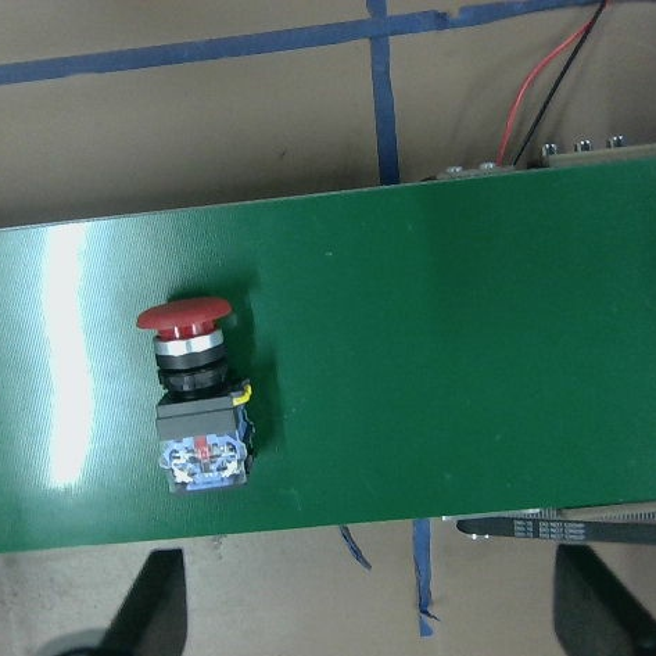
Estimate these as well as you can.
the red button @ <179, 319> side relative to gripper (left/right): left
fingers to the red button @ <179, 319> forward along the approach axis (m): 0.102
